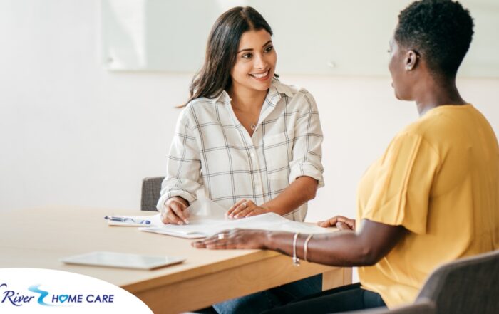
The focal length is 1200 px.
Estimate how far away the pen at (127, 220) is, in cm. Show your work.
Opposite edges: (104, 218), (151, 221)
True span across the view ≈ 11.3 cm
Span in the image = √((151 - 104)² + (221 - 218)²) = 47 px
Distance = focal length × true span / span in the image = 1200 × 11.3 / 47 = 288.5 cm
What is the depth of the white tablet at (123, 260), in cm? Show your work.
Opposite edges: (67, 256), (176, 264)
True span across the view ≈ 22.3 cm
Span in the image = √((176 - 67)² + (264 - 256)²) = 109 px
Distance = focal length × true span / span in the image = 1200 × 22.3 / 109 = 245.5 cm
